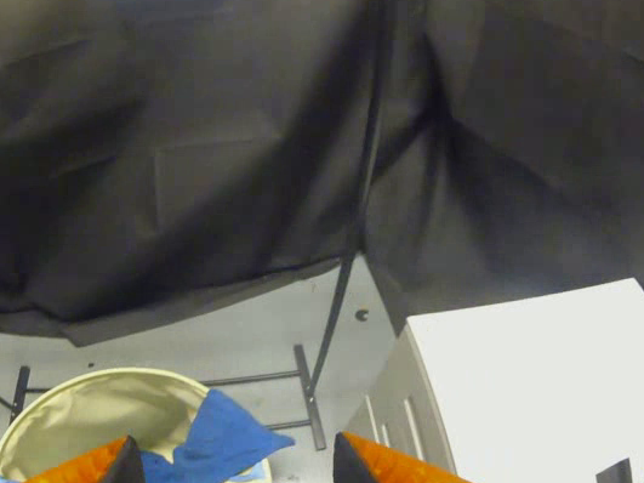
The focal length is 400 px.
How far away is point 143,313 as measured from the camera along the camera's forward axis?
103.0 centimetres

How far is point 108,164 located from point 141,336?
0.579m

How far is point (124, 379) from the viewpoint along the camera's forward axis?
55.4 centimetres

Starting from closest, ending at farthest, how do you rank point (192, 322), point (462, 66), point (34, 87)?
point (34, 87)
point (462, 66)
point (192, 322)

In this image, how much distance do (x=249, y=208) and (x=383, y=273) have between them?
536 millimetres

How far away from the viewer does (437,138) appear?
38.51 inches

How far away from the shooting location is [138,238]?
0.898m

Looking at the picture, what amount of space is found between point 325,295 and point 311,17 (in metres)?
0.902

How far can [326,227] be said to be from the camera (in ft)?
3.831

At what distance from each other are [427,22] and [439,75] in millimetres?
161

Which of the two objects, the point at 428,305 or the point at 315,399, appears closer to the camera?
the point at 315,399

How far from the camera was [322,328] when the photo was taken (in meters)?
1.121

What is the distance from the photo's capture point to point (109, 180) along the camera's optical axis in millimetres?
777

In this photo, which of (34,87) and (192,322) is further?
(192,322)

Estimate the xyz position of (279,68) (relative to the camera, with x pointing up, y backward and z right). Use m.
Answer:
(0.452, -0.812, -0.076)

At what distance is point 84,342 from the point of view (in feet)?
3.060

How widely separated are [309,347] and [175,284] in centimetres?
43.7

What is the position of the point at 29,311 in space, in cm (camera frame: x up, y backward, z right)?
(-22.5, -89.3, -85.3)

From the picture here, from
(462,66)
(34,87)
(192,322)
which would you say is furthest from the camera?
(192,322)

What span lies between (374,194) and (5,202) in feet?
3.295

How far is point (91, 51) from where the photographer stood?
60.3cm

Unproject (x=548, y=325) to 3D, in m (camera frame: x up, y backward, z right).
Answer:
(-0.124, -0.479, 0.335)
